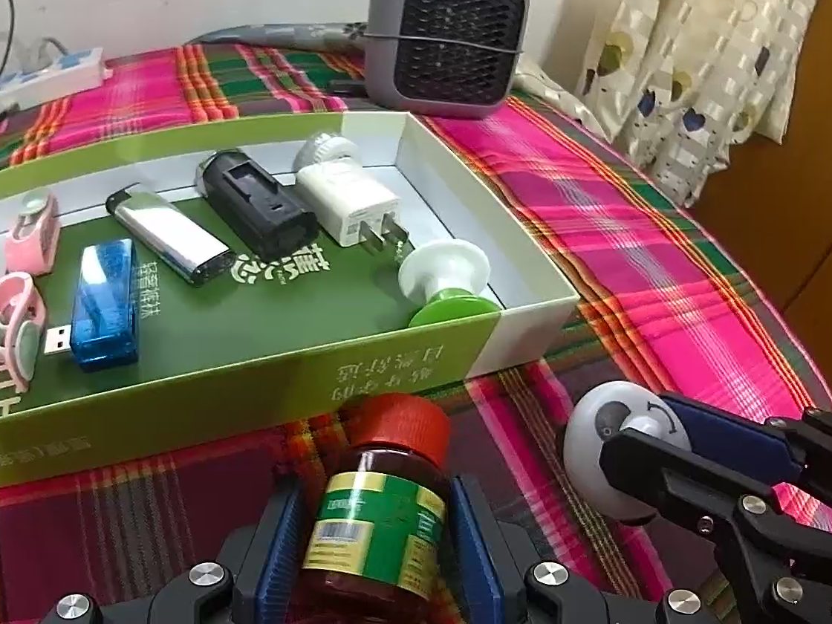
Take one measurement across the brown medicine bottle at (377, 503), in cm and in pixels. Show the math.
Physical size: about 2.9 cm
Edges: (325, 490), (444, 520)
Size in pixels = sqrt((444 - 325)^2 + (520 - 490)^2) = 123 px
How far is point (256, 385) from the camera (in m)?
0.114
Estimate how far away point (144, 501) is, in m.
0.117
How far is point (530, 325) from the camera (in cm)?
14.5
